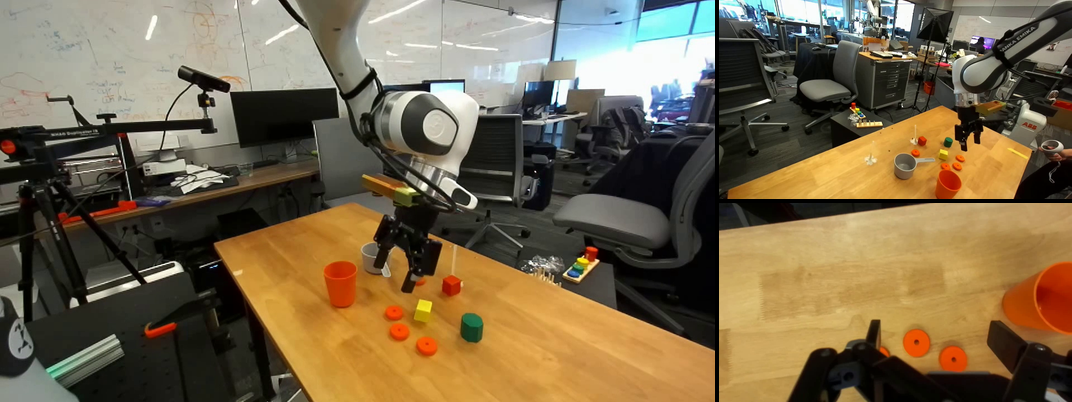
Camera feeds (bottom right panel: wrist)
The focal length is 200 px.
[request] What distance separates the twin near [953, 353] from the camera? Report lengths in centimeters.
[reply] 27.6 centimetres
[request] What distance separates pixel [779, 288] from the camera? Report lengths in centimeters.
[reply] 29.7 centimetres
[request] What distance separates pixel [1023, 393] from the camera? Report lengths in centimeters.
[reply] 7.3 centimetres
[request] What distance separates pixel [1058, 277] from the camera? Report lengths in centimeters.
[reply] 24.8 centimetres
[request] What distance separates pixel [1042, 219] from the camera? Report lengths in centimeters.
[reply] 31.0 centimetres
[request] What distance separates pixel [905, 307] from the camera? Report lengths in centimeters.
[reply] 29.4 centimetres
[request] depth of pixel [1025, 330]
Report lengths in centimeters.
[reply] 29.0 centimetres
